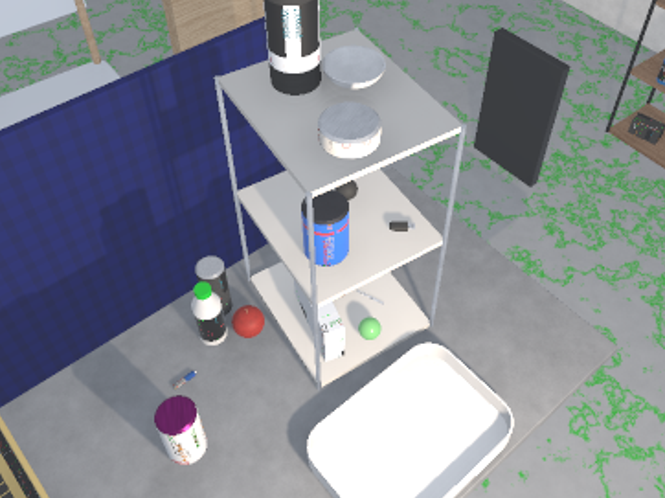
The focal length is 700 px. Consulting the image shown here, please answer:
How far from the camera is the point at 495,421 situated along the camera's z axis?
1.241 meters

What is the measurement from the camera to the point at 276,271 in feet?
4.729

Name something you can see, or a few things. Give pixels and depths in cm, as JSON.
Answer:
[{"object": "can", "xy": [215, 280], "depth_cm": 129.0}, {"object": "bowl", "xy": [353, 67], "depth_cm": 104.6}]

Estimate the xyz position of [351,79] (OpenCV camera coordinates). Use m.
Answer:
(0.029, -0.254, 1.026)

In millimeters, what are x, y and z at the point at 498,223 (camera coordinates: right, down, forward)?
(626, -98, 2608)

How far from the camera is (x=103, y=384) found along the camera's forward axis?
4.267 ft

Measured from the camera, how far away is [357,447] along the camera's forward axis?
121.7 centimetres

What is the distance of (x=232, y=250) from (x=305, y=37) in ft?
3.709

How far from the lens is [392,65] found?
41.52 inches

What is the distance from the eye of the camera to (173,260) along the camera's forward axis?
6.095 feet

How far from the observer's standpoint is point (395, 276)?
144.1 cm

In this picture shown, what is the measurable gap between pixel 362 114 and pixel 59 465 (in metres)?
0.782

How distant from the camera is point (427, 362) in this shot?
1314 millimetres

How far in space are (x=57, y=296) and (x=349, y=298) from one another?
0.729m
